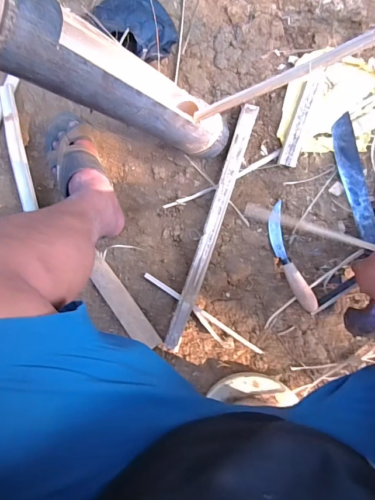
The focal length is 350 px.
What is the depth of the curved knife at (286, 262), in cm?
64.4
